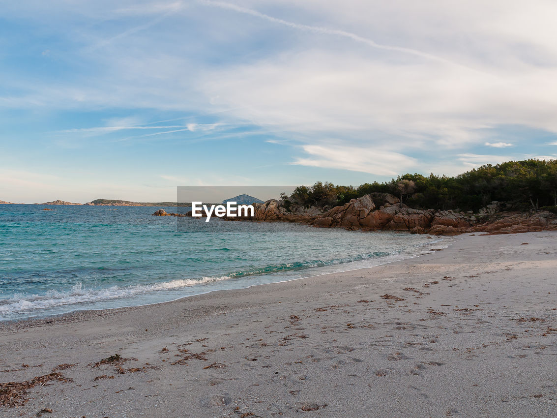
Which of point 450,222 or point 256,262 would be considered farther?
point 450,222

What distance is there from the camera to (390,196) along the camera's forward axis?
2406 inches

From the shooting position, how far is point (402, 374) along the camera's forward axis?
12.0ft

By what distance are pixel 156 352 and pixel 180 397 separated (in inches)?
70.5

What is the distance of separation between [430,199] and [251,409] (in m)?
60.0

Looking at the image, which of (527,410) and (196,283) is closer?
(527,410)

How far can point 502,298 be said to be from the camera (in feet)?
24.4

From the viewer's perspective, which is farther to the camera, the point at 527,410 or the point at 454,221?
the point at 454,221

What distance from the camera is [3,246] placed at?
20856 millimetres

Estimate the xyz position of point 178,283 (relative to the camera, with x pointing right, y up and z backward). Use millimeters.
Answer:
(-3819, -2824, -12354)

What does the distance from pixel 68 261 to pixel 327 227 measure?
4008 centimetres

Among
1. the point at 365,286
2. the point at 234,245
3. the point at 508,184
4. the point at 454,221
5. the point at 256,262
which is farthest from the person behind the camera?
the point at 508,184

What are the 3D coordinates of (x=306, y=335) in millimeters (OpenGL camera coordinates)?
(465, -2106, -5459)

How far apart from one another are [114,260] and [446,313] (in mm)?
15898

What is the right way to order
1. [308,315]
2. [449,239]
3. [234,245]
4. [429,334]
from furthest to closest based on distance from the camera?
[449,239] > [234,245] > [308,315] > [429,334]

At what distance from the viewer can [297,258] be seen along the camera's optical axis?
745 inches

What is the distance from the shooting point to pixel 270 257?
63.3 ft

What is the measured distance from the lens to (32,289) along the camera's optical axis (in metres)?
10.8

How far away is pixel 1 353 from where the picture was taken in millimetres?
5181

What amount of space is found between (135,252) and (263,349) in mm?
17646

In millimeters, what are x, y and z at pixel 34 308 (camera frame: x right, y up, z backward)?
(-6702, -2729, -8836)

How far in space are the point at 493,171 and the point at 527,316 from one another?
56.8 meters

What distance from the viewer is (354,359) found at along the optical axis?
4.21 meters
